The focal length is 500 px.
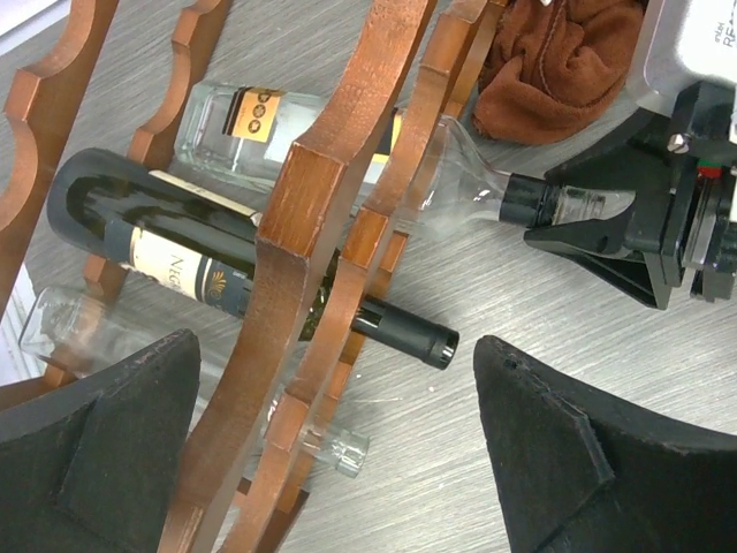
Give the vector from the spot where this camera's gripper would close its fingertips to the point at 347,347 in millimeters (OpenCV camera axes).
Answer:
(-5, 31, 202)

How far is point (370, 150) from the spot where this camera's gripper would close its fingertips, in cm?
5.6

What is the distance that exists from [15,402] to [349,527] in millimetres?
264

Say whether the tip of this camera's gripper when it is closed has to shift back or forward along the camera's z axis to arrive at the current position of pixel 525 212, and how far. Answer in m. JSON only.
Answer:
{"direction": "forward", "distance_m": 0.137}

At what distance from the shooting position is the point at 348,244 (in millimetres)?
234

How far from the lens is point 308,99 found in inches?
13.40

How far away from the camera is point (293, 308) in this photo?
0.467ft

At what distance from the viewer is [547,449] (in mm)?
95

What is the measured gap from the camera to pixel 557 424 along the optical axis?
90 mm

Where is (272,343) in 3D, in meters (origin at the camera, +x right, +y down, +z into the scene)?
(-0.029, 0.020, 0.147)

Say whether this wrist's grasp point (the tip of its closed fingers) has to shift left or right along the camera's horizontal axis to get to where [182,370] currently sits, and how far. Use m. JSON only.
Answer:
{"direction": "left", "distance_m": 0.039}

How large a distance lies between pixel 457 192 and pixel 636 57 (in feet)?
0.489

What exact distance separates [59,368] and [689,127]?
15.63 inches

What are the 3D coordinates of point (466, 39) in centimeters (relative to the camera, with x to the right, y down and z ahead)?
(4.5, -10.8, 23.0)

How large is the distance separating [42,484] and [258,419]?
3.32 inches

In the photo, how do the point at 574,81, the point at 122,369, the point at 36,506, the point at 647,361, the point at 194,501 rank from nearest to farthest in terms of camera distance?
the point at 36,506
the point at 122,369
the point at 194,501
the point at 574,81
the point at 647,361

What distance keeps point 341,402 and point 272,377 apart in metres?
0.248

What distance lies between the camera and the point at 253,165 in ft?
1.118

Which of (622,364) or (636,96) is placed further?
(622,364)

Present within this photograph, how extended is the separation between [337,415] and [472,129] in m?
0.240

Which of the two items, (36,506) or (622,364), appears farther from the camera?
(622,364)

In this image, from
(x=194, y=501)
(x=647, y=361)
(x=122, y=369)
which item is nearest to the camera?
(x=122, y=369)

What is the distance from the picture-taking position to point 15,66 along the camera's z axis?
43.3 cm

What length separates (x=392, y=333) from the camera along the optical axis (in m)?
0.337

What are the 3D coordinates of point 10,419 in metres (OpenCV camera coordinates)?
(-0.058, 0.023, 0.077)

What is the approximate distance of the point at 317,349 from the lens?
25.3 centimetres

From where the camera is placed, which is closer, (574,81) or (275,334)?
(275,334)
